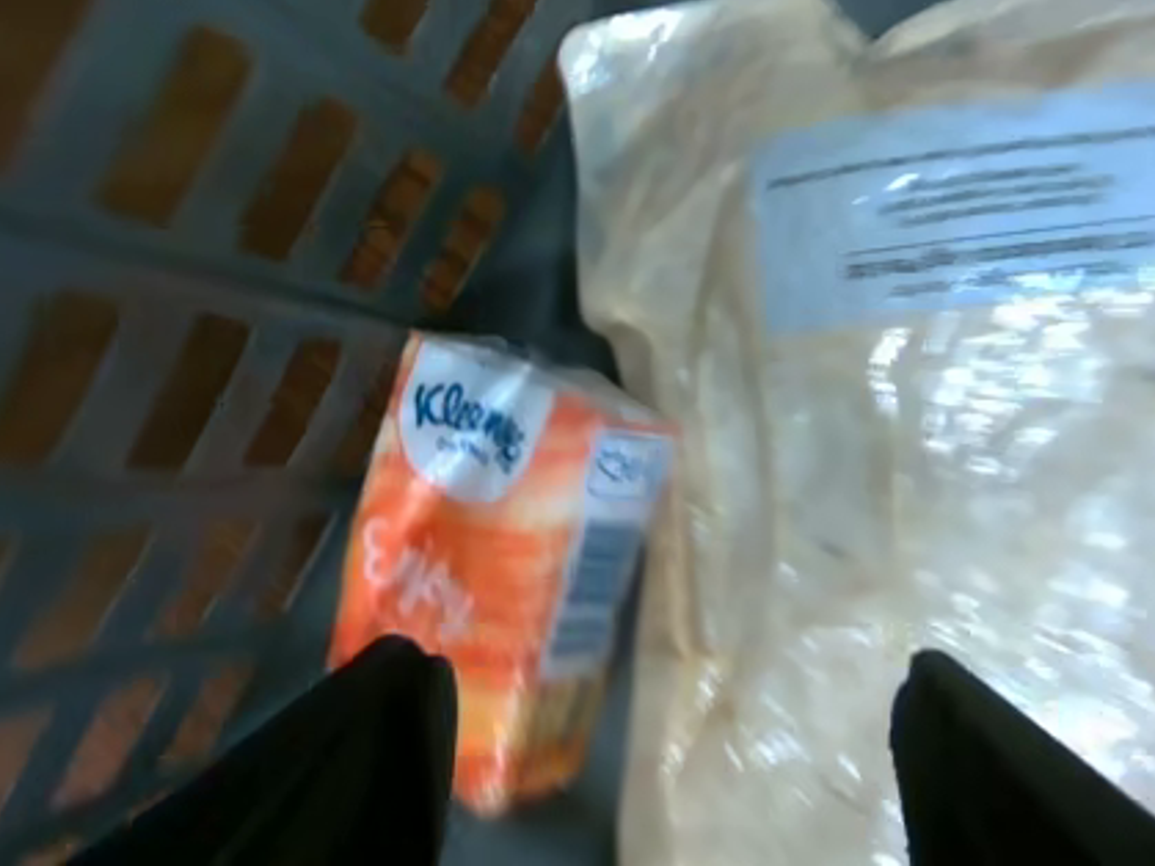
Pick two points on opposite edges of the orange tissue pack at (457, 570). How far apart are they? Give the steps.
Physical size ≈ 4.9 cm
Opposite edges: (352, 541), (617, 616)
Size in pixels = √((617 − 352)² + (616 − 541)²) = 275 px
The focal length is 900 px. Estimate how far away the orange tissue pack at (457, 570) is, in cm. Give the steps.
Depth = focal length × physical size / size in pixels = 900 × 4.9 / 275 = 16.0 cm
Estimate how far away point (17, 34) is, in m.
0.089
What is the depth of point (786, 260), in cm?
14.7
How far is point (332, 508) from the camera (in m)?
0.179
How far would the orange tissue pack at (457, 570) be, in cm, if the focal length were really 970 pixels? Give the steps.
Depth = focal length × physical size / size in pixels = 970 × 4.9 / 275 = 17.3 cm
